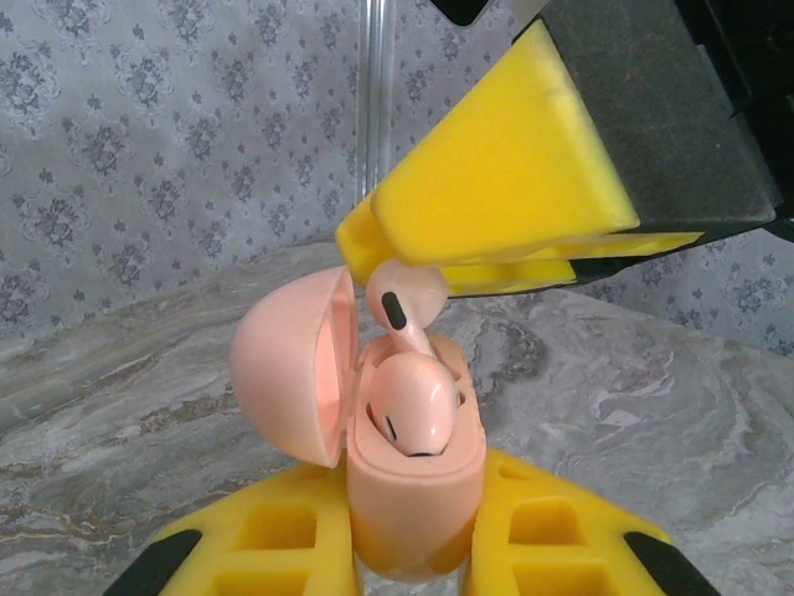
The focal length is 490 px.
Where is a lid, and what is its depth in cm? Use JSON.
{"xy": [295, 342], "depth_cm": 6.7}
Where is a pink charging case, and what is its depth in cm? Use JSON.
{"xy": [302, 379], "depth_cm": 6.5}
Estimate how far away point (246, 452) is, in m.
0.361
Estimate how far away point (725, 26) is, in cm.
9.6
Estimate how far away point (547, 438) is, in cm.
39.4
